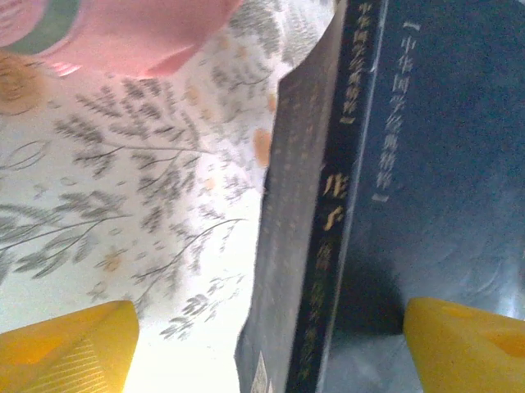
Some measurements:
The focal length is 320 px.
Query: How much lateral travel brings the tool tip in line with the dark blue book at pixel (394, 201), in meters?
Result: Right by 0.035 meters.
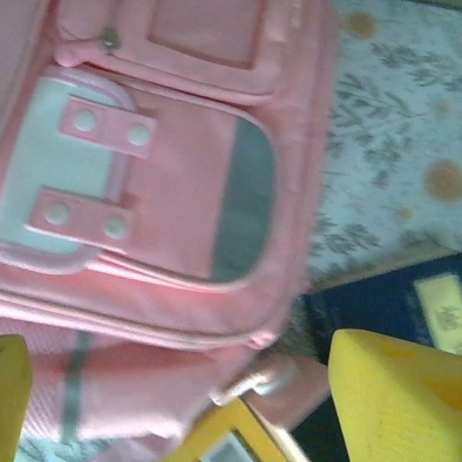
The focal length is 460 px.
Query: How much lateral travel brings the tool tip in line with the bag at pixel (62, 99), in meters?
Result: Left by 0.064 meters.
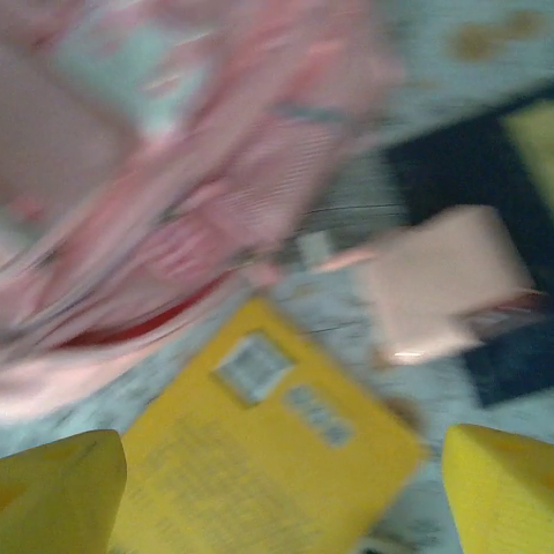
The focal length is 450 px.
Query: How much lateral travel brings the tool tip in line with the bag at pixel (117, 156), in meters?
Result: Left by 0.099 meters.
